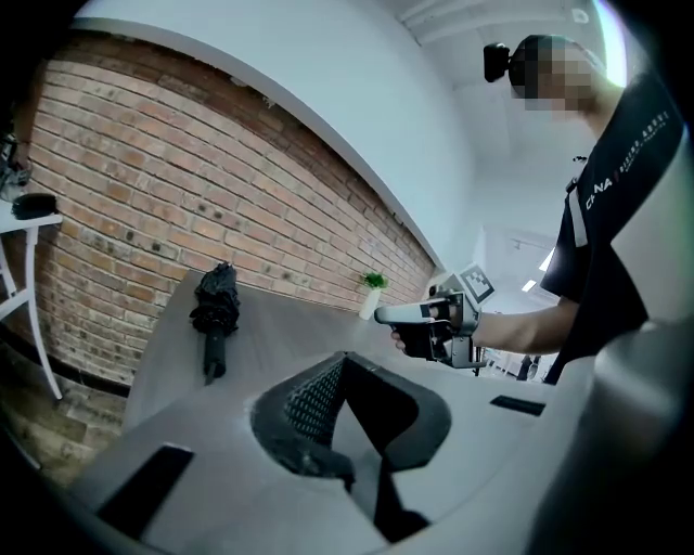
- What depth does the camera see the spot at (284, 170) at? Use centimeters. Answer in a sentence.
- In camera coordinates, the spot at (284, 170) has a depth of 57.0 cm.
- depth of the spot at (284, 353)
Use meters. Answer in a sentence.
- From the viewpoint of this photo, the spot at (284, 353) is 0.334 m away.
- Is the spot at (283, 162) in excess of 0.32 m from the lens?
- Yes.
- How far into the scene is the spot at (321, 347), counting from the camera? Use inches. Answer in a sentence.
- The camera sees the spot at (321, 347) at a depth of 17.3 in.
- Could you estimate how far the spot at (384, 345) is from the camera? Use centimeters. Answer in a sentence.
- From the lens, the spot at (384, 345) is about 66.9 cm away.
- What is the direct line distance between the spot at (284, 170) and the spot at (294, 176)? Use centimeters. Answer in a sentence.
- The vector from the spot at (284, 170) to the spot at (294, 176) has a length of 4.6 cm.
